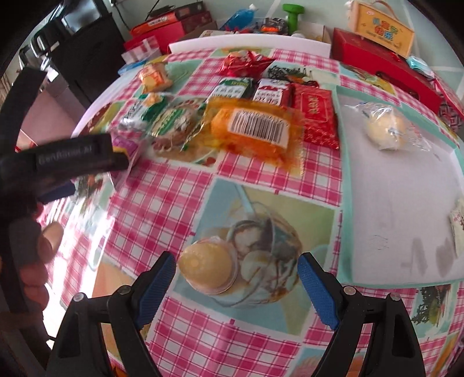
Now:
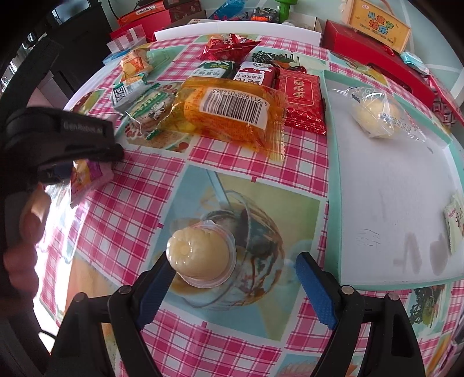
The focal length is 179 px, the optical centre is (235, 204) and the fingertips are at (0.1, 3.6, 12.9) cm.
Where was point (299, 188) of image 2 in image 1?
[316, 199]
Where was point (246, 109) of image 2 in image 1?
[269, 130]
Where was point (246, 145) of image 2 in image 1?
[269, 160]
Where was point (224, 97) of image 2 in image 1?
[249, 119]
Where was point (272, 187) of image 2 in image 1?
[293, 199]
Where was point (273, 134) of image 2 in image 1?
[293, 150]
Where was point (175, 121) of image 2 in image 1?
[202, 137]
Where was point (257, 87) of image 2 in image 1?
[277, 107]
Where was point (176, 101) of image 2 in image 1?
[204, 120]
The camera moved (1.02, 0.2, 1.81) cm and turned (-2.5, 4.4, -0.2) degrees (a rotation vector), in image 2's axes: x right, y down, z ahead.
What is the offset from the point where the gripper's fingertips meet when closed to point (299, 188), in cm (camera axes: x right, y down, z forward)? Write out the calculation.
Match in image 1: (316, 199)
Lens distortion: small
Without the rotation = (316, 199) rotated by (2.5, -4.4, 0.2) degrees = (300, 192)
Disparity in y = 192 - 188 = 4 px, too small to triangulate
Estimated depth ~ 13.7 cm
Right of the camera ~ 5.1 cm
Down from the camera ~ -1.3 cm
From the fingertips = (right, down, depth) - fingertips = (5.1, -1.3, 13.7) - (0.1, 3.6, 12.9) = (5.0, -4.9, 0.8) cm
Between the fingers? no
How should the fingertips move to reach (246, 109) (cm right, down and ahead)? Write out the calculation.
Match in image 1: (269, 130)
Lens distortion: too large to triangulate
Estimated depth ~ 11.7 cm
Right of the camera ~ 0.8 cm
Down from the camera ~ -6.9 cm
From the fingertips = (right, down, depth) - fingertips = (0.8, -6.9, 11.7) - (0.1, 3.6, 12.9) = (0.7, -10.5, -1.2) cm
Between the fingers? no
